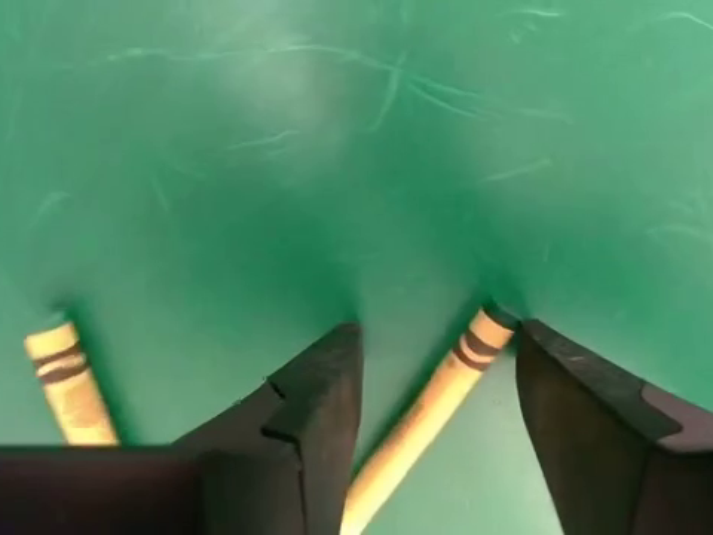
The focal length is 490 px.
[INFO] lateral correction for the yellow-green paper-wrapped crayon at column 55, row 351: 88 mm to the left
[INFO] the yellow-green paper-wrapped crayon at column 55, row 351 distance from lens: 106 mm
